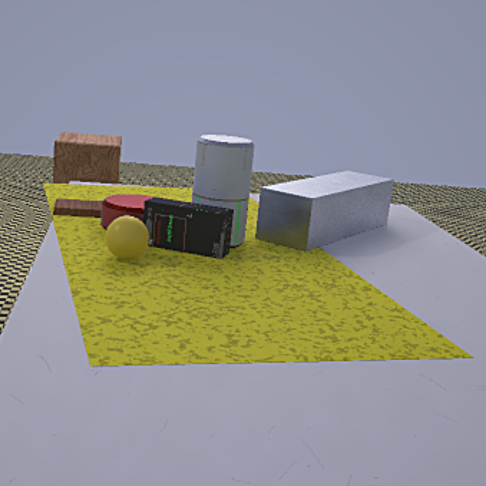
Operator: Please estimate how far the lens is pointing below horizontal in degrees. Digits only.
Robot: 15
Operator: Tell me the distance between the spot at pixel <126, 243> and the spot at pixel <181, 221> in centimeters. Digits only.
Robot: 8.6
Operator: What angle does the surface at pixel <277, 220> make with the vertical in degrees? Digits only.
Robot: 0
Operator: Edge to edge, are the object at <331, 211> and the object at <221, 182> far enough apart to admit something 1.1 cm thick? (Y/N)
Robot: Y
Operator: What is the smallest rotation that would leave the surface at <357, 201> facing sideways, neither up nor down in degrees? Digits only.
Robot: 0
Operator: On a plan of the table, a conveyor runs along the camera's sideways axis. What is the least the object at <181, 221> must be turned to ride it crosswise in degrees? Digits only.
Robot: 76
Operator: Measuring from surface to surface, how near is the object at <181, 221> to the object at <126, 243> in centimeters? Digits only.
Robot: 3.7
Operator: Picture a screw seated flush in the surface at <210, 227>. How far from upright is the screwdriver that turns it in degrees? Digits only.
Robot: 90
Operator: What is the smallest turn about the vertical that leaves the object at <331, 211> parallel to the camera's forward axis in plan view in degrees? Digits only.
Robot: 32
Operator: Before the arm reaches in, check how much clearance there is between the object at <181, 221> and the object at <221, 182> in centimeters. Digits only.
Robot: 0.7
